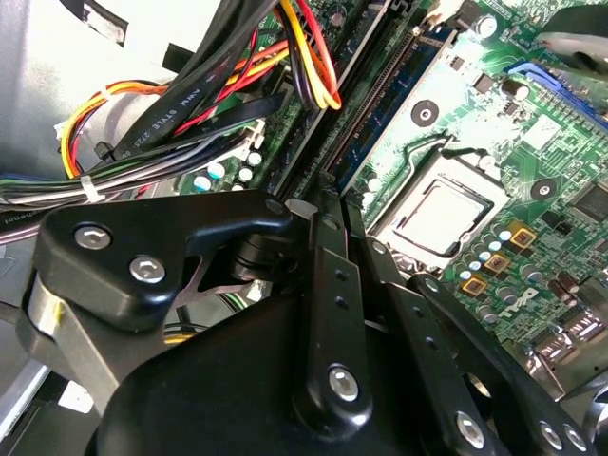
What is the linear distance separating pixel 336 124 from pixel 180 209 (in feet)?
0.30

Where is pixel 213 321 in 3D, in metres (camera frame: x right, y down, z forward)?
(-0.057, 0.061, 0.242)

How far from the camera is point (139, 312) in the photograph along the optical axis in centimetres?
6.7

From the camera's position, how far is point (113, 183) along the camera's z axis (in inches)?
4.28

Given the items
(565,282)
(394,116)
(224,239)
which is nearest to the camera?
(224,239)

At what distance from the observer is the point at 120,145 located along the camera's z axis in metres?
0.12

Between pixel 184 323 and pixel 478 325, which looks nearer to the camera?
pixel 478 325

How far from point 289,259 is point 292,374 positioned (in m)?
0.05

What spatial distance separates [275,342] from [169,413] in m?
0.03

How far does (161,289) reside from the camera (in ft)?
0.23

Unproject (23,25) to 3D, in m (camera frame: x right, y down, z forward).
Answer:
(-0.121, -0.087, 0.161)

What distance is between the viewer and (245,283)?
0.381ft

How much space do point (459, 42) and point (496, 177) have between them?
0.07 metres

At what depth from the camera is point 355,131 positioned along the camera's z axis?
16.1cm

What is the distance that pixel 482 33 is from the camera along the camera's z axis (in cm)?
14.5

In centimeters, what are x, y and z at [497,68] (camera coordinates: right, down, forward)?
(8.0, -6.4, 15.3)

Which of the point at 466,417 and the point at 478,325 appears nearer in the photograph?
the point at 466,417

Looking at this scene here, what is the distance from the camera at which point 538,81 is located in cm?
14.3

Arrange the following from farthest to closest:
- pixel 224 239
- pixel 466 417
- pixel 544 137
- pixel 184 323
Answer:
pixel 184 323 > pixel 544 137 > pixel 224 239 > pixel 466 417

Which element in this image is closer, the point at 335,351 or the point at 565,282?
the point at 335,351

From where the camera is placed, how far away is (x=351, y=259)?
125mm

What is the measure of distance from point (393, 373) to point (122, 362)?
54 millimetres

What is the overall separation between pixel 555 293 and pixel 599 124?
100mm
